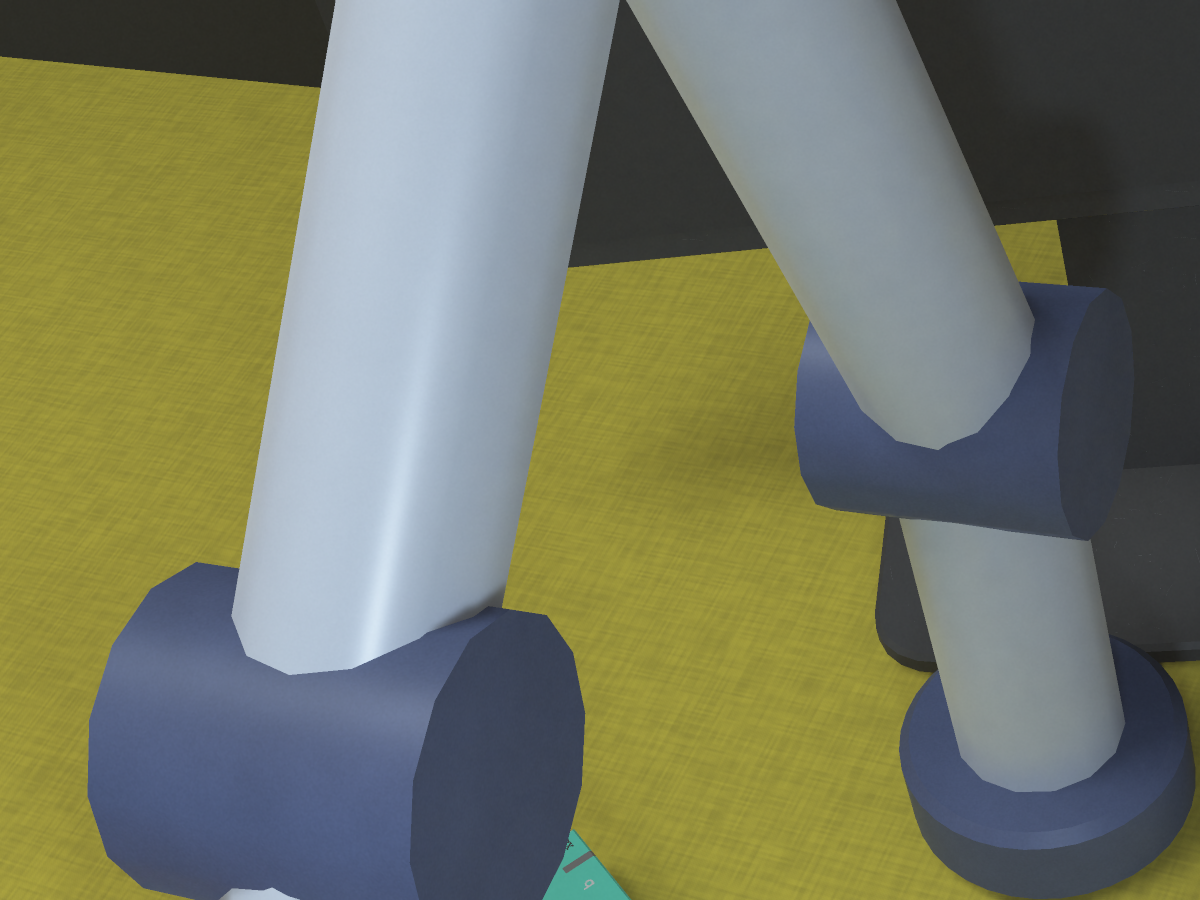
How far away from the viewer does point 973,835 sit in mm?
847

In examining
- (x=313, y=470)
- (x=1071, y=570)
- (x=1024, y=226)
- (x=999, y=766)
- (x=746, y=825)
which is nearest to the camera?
(x=313, y=470)

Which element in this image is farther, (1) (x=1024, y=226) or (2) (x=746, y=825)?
(1) (x=1024, y=226)

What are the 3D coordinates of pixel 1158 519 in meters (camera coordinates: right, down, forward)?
(0.207, 0.026, 0.956)

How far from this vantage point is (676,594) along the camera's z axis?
1.007 metres

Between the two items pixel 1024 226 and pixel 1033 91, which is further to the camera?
pixel 1024 226

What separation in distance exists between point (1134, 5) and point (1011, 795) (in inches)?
10.22

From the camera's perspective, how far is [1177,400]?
37.39 inches

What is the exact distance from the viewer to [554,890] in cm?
88.1

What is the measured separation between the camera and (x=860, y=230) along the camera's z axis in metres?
0.644

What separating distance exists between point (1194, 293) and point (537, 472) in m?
0.296

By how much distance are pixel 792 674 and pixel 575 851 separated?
0.120 metres

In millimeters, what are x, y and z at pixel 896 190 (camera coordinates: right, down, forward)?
(73, -64, 637)

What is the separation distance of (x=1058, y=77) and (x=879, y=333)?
199mm

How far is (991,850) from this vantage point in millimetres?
846

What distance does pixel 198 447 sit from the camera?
3.771 feet

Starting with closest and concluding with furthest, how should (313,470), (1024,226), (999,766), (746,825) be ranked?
1. (313,470)
2. (999,766)
3. (746,825)
4. (1024,226)

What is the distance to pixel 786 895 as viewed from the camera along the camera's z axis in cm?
88.9

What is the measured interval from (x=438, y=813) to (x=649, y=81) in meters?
0.410

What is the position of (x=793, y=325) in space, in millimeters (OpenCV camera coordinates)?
(83, -53, 1104)

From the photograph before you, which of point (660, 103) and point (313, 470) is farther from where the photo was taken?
point (660, 103)

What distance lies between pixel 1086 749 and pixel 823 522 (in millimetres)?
201

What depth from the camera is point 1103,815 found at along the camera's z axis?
2.741 ft
